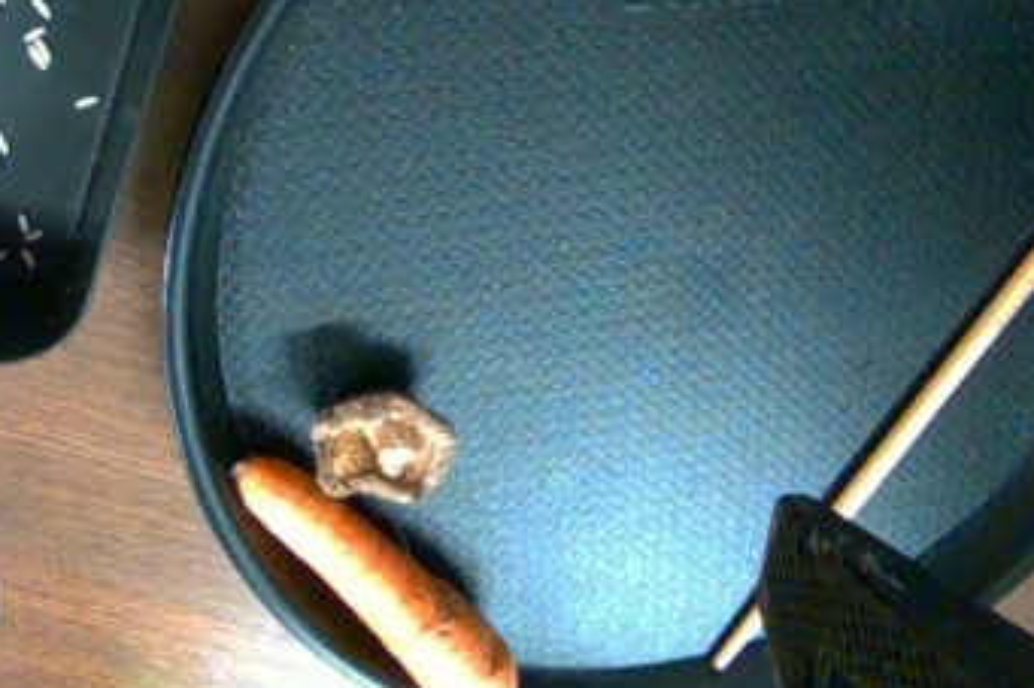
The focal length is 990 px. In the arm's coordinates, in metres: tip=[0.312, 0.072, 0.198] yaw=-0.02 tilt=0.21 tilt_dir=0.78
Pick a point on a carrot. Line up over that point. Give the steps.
Carrot: pixel (426, 622)
Where the gripper would land: (276, 111)
Offset right in the picture: about 0.045 m
Offset up in the picture: about -0.170 m
Picture right, in the arm's axes = (cos(yaw), sin(yaw)) = (cos(-0.02), sin(-0.02)) = (1.000, -0.020)
Picture up, in the arm's axes = (-sin(yaw), cos(yaw)) = (0.020, 1.000)
Move = offset right * picture right + offset up * picture up = 0.045 * (1.000, -0.020) + (-0.170) * (0.020, 1.000) = (0.042, -0.171) m
Target = tip + move = (0.312, 0.072) + (0.042, -0.171) = (0.354, -0.099) m
Distance to move = sqrt(0.042^2 + (-0.171)^2) = 0.176 m
Lined up already (within 0.02 m)? 0.176 >= 0.02, so no
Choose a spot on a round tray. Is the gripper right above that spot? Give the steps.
Round tray: pixel (701, 56)
Where the gripper would land: (276, 111)
Offset right in the picture: about 0.132 m
Offset up in the picture: about 0.015 m
Picture right, in the arm's axes = (cos(yaw), sin(yaw)) = (cos(-0.02), sin(-0.02)) = (1.000, -0.020)
Picture up, in the arm's axes = (-sin(yaw), cos(yaw)) = (0.020, 1.000)
Move = offset right * picture right + offset up * picture up = 0.132 * (1.000, -0.020) + 0.015 * (0.020, 1.000) = (0.132, 0.012) m
Target = tip + move = (0.312, 0.072) + (0.132, 0.012) = (0.444, 0.084) m
Distance to move = sqrt(0.132^2 + 0.012^2) = 0.133 m
Lined up (within 0.02 m)? 0.133 >= 0.02, so no
